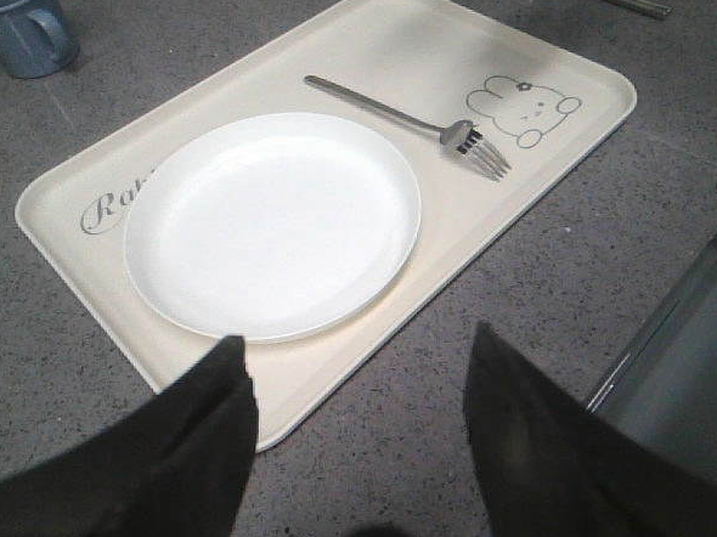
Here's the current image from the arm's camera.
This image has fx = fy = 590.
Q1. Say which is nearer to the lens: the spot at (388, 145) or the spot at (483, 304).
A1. The spot at (483, 304)

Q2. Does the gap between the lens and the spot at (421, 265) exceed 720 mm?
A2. No

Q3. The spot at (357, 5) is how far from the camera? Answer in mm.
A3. About 527 mm

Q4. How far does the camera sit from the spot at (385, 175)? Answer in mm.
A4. About 391 mm

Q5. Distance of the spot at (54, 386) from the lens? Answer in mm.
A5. About 335 mm

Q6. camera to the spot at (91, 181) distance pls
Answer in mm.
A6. About 427 mm

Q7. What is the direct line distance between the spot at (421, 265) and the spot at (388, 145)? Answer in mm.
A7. About 90 mm

